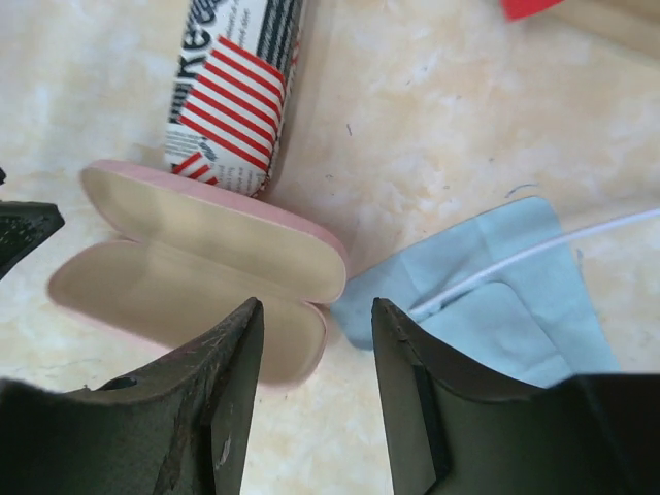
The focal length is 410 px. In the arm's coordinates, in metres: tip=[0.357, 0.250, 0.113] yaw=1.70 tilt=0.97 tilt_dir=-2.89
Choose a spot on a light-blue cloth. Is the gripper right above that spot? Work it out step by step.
Light-blue cloth: pixel (526, 324)
Going straight down, the gripper lands at: (347, 298)
Error right in the picture ~ 0.099 m
Error up in the picture ~ -0.014 m
Picture right, in the arm's axes = (cos(yaw), sin(yaw)) = (cos(1.70), sin(1.70)) = (-0.129, 0.992)
Picture up, in the arm's axes = (-sin(yaw), cos(yaw)) = (-0.992, -0.129)
Move = error right * picture right + error up * picture up = 0.099 * (-0.129, 0.992) + (-0.014) * (-0.992, -0.129) = (0.001, 0.100) m
Target = tip + move = (0.357, 0.250) + (0.001, 0.100) = (0.358, 0.350) m
Length of the move = sqrt(0.001**2 + 0.100**2) = 0.100 m
Lined up (within 0.02 m)? 0.100 >= 0.02, so no
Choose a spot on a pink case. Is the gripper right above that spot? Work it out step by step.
Pink case: pixel (207, 248)
Going straight down, the gripper lands at: (347, 298)
Error right in the picture ~ -0.088 m
Error up in the picture ~ 0.031 m
Picture right, in the arm's axes = (cos(yaw), sin(yaw)) = (cos(1.70), sin(1.70)) = (-0.129, 0.992)
Picture up, in the arm's axes = (-sin(yaw), cos(yaw)) = (-0.992, -0.129)
Move = error right * picture right + error up * picture up = -0.088 * (-0.129, 0.992) + 0.031 * (-0.992, -0.129) = (-0.019, -0.091) m
Target = tip + move = (0.357, 0.250) + (-0.019, -0.091) = (0.338, 0.159) m
Length of the move = sqrt((-0.019)**2 + (-0.091)**2) = 0.093 m
Lined up (within 0.02 m)? 0.093 >= 0.02, so no
